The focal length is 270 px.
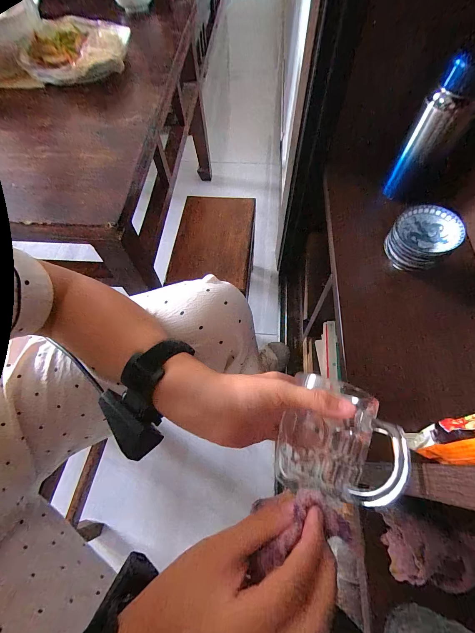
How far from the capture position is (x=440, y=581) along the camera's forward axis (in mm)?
252

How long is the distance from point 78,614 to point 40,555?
0.264 feet

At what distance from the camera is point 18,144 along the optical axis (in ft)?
1.509

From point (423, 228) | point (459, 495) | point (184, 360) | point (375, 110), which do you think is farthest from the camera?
point (375, 110)

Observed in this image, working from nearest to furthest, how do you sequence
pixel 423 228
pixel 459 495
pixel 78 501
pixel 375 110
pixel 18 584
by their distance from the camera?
pixel 459 495 → pixel 18 584 → pixel 423 228 → pixel 375 110 → pixel 78 501

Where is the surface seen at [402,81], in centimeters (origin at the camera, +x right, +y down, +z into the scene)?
(25.3, -36.0, 41.3)

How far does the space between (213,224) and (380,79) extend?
1.367 ft

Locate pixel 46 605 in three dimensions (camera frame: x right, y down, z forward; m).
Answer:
(-0.189, 0.286, 0.266)

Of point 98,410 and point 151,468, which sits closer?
point 98,410

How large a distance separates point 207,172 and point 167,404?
113.9 centimetres

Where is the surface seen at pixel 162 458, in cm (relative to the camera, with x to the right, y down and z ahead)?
(-18.7, 35.4, 67.2)

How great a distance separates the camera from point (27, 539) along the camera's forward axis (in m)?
0.320

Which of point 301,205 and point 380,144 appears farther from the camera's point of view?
point 301,205

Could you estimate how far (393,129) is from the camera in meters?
0.494

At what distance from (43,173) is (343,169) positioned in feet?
1.841

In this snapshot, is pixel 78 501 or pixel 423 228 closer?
pixel 423 228

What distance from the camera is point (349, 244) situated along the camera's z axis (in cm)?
66.1

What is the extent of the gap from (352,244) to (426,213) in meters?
0.271

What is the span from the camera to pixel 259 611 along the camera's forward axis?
0.149m

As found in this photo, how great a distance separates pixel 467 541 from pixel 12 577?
0.448 metres

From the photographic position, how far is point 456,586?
24.6cm

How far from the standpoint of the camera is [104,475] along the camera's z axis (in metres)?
0.648

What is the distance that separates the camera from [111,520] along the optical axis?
61.3 centimetres
